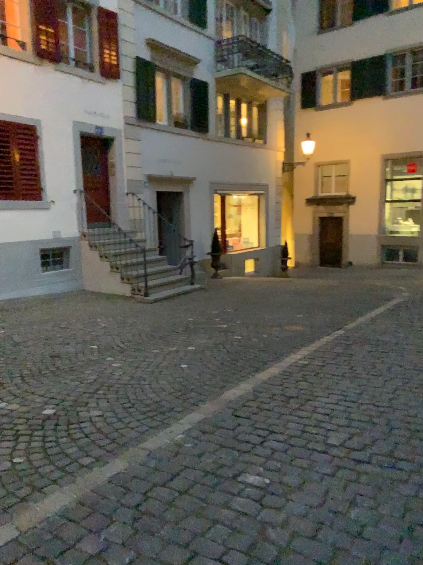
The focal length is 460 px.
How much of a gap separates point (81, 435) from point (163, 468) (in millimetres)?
755

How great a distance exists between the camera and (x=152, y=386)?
4.25 metres

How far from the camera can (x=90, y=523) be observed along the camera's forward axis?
224 centimetres

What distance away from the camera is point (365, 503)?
2.38 metres

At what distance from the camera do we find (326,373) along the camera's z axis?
4.57 m

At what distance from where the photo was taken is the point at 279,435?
3.21m

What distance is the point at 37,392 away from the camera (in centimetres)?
398

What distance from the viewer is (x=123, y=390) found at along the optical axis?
162 inches

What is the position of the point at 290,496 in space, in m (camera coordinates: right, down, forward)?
(0.42, 1.16, 2.44)

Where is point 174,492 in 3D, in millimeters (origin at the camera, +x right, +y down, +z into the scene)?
(-197, 1159, 2498)

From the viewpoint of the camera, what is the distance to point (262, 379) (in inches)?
174

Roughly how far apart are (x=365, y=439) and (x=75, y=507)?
1882 millimetres

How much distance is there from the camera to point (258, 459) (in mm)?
2863

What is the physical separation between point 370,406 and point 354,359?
1335mm

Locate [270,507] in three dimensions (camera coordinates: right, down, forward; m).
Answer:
(0.31, 1.17, 2.35)
